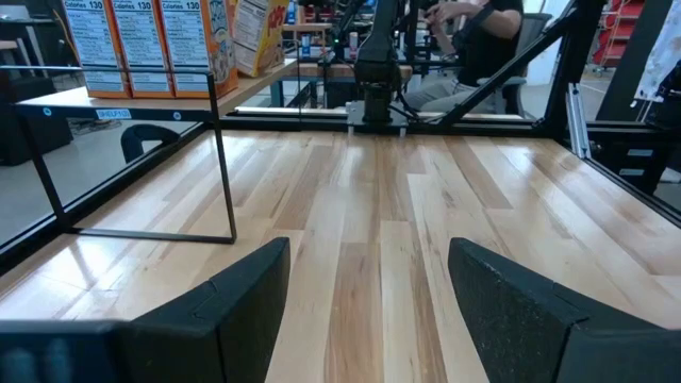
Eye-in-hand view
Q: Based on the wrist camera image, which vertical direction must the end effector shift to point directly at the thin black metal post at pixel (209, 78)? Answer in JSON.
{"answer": "up"}

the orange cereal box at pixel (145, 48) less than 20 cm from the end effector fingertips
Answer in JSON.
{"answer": false}

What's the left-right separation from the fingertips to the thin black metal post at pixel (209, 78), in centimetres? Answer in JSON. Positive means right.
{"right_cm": -13}

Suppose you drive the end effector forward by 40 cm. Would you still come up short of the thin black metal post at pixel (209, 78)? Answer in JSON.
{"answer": false}

